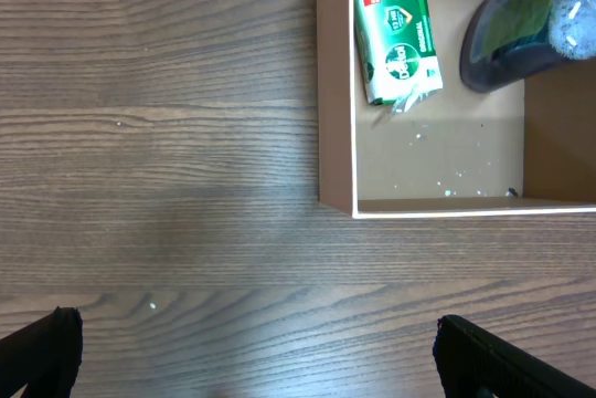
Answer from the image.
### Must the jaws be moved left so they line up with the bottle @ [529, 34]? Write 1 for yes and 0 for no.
0

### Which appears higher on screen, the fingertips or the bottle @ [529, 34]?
The bottle @ [529, 34].

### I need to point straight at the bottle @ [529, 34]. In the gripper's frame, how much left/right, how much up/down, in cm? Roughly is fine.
18 cm to the right, then 7 cm up.

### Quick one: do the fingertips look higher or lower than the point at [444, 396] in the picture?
Higher.

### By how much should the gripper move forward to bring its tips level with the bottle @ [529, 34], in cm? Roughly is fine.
Around 19 cm.

